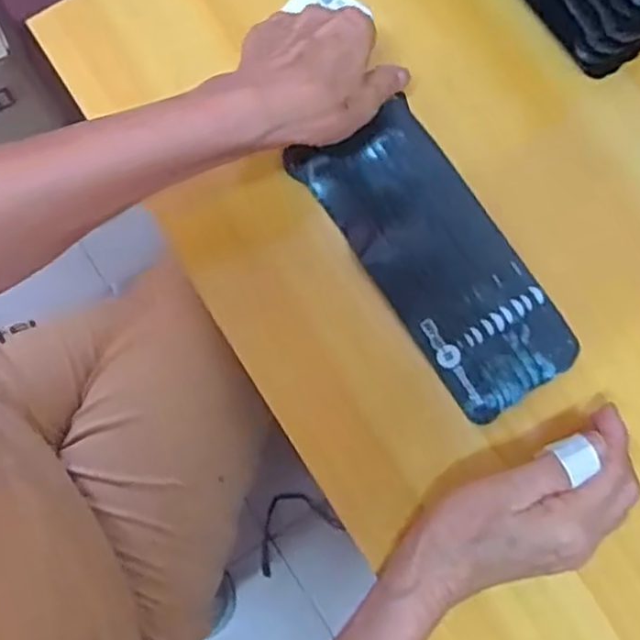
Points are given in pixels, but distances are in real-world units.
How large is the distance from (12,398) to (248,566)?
0.470 metres

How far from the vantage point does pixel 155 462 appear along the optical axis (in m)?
0.459

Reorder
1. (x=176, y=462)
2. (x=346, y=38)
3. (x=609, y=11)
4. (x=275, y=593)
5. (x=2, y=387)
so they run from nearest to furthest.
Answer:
1. (x=346, y=38)
2. (x=609, y=11)
3. (x=176, y=462)
4. (x=2, y=387)
5. (x=275, y=593)

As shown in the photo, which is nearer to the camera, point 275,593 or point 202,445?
point 202,445

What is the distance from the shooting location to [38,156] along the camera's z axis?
30.3 centimetres

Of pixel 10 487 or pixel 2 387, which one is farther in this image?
pixel 2 387

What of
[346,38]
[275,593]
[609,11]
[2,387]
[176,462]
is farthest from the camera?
[275,593]

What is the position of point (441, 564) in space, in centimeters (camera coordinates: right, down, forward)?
(5.8, 11.9, 36.6)

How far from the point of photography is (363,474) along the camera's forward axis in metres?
0.434

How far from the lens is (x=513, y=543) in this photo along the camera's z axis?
364 mm

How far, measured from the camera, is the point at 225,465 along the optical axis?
1.524ft

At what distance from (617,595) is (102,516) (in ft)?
1.026

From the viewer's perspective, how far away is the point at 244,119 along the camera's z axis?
324mm

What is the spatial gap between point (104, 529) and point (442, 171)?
1.007ft

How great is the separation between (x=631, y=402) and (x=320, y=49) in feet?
0.879

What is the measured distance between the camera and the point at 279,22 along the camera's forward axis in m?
0.373

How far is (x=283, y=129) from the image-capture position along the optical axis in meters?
0.334

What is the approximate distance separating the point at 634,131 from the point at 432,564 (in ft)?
0.937

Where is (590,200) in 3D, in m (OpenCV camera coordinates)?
(0.160, -0.072, 0.445)

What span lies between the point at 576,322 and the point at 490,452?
0.301 ft

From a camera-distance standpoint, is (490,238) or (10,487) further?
(490,238)

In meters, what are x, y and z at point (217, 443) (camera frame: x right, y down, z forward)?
(-0.065, 0.077, 0.460)

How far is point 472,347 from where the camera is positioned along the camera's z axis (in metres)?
0.429
